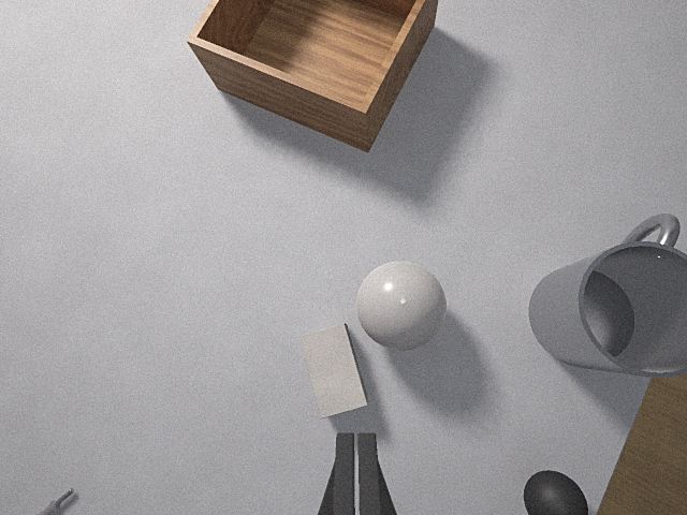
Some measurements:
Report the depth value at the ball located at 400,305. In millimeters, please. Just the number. 273
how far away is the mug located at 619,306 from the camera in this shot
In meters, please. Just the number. 0.319
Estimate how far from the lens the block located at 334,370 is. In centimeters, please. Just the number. 30.9
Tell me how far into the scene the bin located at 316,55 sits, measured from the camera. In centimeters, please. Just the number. 39.0
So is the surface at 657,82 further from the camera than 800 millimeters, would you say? No
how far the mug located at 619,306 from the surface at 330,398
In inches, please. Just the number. 9.3
